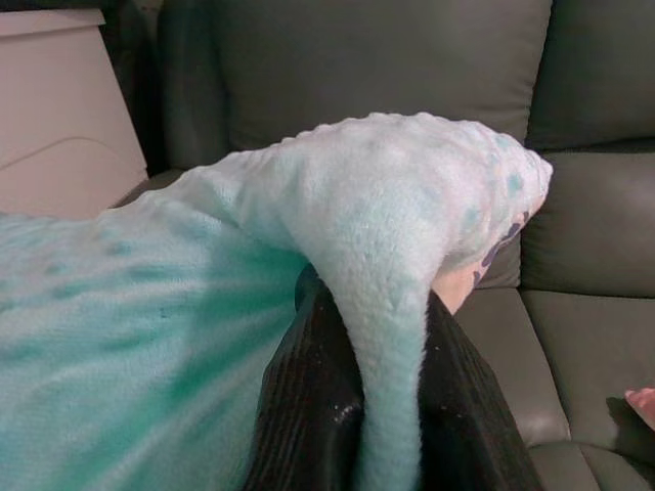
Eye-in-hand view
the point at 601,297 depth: 29 inches
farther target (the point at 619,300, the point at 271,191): The point at 619,300
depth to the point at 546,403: 21 inches
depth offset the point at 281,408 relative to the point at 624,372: -20 inches
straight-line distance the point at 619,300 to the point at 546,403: 13 inches
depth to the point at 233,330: 4 inches
